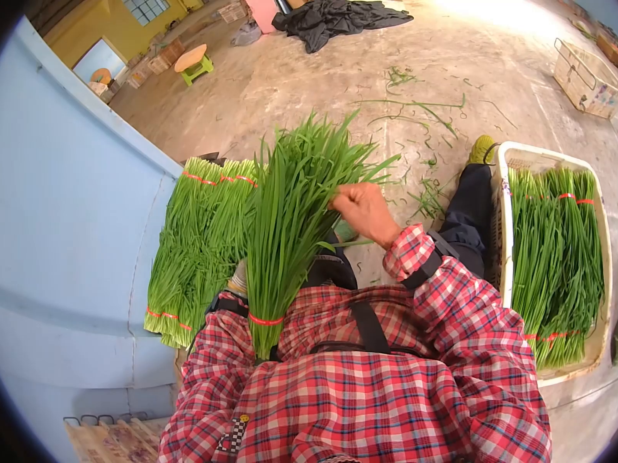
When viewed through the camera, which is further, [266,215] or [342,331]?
[266,215]

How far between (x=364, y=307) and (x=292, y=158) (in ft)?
0.889

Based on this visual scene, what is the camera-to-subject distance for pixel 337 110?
115.2cm

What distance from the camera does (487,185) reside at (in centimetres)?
60.0

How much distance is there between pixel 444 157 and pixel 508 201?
52.7 centimetres

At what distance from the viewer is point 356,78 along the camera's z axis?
1195 mm

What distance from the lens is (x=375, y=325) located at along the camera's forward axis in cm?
31.1

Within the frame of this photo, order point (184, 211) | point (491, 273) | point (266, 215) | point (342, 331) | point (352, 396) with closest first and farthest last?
point (352, 396)
point (342, 331)
point (266, 215)
point (491, 273)
point (184, 211)

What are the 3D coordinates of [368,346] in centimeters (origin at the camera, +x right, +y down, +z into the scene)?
(7.7, 15.7, 28.6)

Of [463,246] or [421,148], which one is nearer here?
[463,246]

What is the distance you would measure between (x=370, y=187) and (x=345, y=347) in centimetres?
23.4

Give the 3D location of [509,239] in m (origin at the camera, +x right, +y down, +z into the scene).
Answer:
(0.462, 0.027, 0.404)

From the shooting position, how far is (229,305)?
430 mm

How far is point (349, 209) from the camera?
321 millimetres

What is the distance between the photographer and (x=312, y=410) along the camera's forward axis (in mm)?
179

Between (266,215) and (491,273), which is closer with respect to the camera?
(266,215)

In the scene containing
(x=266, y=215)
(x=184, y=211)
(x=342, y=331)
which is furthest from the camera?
(x=184, y=211)

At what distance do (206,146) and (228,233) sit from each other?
879mm

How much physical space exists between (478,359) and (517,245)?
0.426 meters

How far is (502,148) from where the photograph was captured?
0.452 m

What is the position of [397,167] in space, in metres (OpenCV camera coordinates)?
(0.366, -0.264, 0.912)

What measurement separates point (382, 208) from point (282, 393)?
266mm

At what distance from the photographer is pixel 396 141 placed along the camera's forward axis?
976 mm
